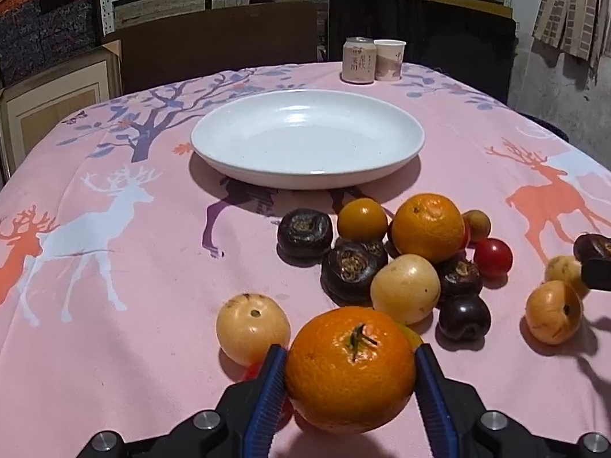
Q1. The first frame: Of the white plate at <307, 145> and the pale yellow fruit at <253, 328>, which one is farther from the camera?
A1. The white plate

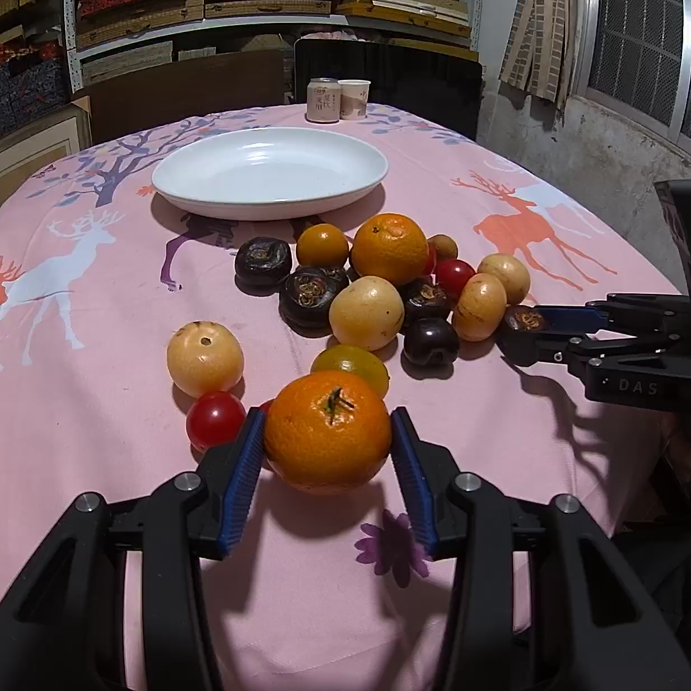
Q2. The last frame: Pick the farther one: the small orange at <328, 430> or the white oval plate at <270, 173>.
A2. The white oval plate

